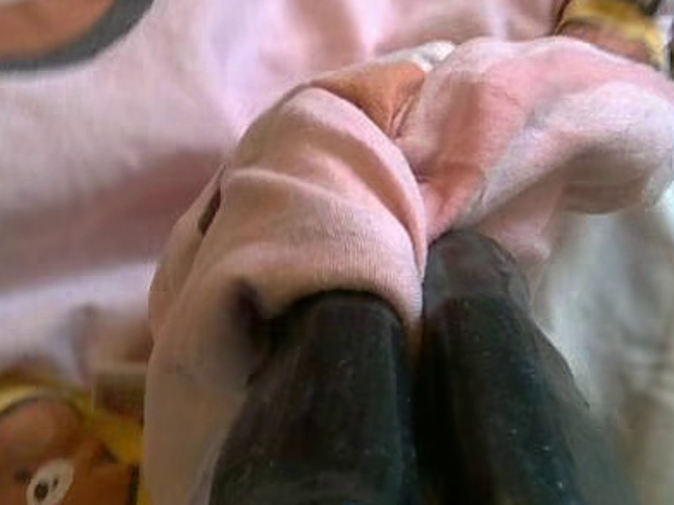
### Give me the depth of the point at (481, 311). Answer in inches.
2.7 in

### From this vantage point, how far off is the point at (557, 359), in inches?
2.7 in

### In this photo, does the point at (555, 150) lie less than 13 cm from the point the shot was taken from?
yes

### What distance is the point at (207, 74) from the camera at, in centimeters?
18.8 cm

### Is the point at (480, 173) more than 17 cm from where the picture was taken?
no

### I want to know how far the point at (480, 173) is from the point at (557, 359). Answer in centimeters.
3.3 cm

